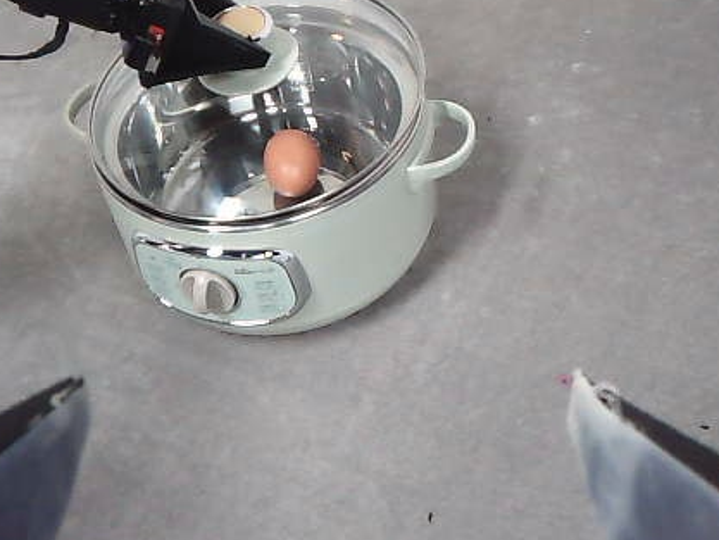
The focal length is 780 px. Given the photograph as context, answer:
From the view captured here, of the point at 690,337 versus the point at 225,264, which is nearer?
the point at 225,264

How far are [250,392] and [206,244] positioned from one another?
0.127 metres

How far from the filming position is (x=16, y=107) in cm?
78.2

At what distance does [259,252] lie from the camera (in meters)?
0.485

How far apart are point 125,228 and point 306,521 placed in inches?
8.92

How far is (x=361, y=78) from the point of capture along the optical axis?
589 mm

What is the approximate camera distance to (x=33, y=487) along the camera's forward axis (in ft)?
0.352

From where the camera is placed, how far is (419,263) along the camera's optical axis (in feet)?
2.005

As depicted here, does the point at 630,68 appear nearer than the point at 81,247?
No

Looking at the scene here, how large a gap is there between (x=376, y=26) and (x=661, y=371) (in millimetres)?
316

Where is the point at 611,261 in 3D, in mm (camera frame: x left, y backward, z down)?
(-190, -592, -7)

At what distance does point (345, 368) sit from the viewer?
0.559 metres

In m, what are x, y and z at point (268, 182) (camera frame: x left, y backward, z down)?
(0.077, -0.652, -0.074)

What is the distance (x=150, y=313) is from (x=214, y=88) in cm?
19.6

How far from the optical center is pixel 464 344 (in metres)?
0.562

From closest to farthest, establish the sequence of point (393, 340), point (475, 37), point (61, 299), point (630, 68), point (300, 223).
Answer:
point (300, 223) < point (393, 340) < point (61, 299) < point (630, 68) < point (475, 37)

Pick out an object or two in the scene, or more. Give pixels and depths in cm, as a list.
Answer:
- lid (357, 50): 58.1 cm
- pot (349, 270): 52.2 cm
- reddish-brown egg (292, 163): 58.1 cm

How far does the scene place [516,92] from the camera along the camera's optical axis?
71.9 cm
